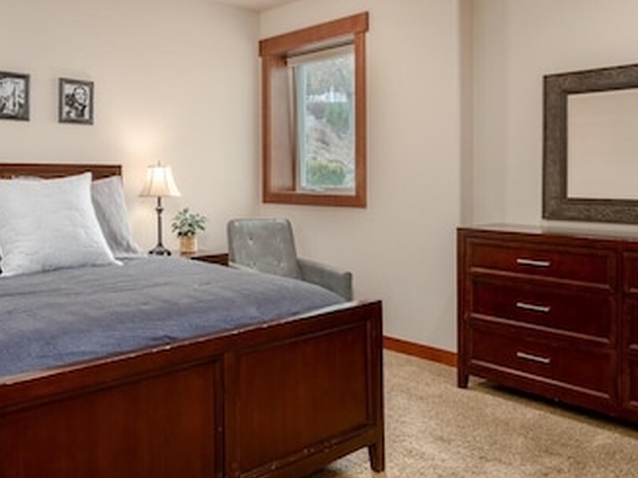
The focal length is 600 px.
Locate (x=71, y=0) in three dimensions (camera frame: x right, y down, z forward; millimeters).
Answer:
(-1623, -1563, 3625)

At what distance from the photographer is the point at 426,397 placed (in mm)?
3510

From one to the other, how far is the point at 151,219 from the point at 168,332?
250cm

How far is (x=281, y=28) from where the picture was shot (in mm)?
4799

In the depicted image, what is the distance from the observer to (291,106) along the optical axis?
507 cm

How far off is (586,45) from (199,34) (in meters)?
2.58

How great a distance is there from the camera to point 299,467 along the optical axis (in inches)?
88.9

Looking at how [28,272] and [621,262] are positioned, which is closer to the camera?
[28,272]

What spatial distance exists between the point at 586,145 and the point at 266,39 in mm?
2523

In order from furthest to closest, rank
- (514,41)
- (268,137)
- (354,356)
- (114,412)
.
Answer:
1. (268,137)
2. (514,41)
3. (354,356)
4. (114,412)

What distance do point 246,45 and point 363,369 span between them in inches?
128

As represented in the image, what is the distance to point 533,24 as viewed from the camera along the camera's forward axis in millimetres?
3764

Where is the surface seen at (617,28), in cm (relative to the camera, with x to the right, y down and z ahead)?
(156, -115, 348)

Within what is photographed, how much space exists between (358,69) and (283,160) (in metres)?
1.07

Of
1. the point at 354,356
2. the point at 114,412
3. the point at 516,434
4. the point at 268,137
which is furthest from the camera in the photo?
the point at 268,137

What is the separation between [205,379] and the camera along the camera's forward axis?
1.93 metres

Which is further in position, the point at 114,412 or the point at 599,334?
the point at 599,334

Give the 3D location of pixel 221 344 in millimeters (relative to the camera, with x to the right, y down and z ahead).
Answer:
(-322, 333, 1956)

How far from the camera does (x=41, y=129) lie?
356 cm

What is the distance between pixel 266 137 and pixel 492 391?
2498 mm

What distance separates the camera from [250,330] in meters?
2.06

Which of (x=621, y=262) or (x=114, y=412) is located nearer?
(x=114, y=412)

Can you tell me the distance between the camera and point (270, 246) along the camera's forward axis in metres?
4.39
